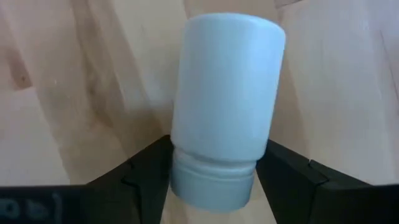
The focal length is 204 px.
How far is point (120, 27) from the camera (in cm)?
8.7
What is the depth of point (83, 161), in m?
0.094
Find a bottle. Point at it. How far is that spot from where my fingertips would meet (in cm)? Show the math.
Where the fingertips would meet: at (218, 146), depth: about 10.9 cm
Bottle: at (225, 106), depth: about 7.2 cm
Forward = object depth - fingertip depth = 7.2 - 10.9 = -3.7 cm
Right of the fingertips: about -0.1 cm
Down from the fingertips: about -2.0 cm
Total distance = sqrt(forward^2 + right^2 + down^2) = sqrt((-3.7)^2 + (-0.1)^2 + (-2.0)^2) = 4.2 cm
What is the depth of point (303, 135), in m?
0.095
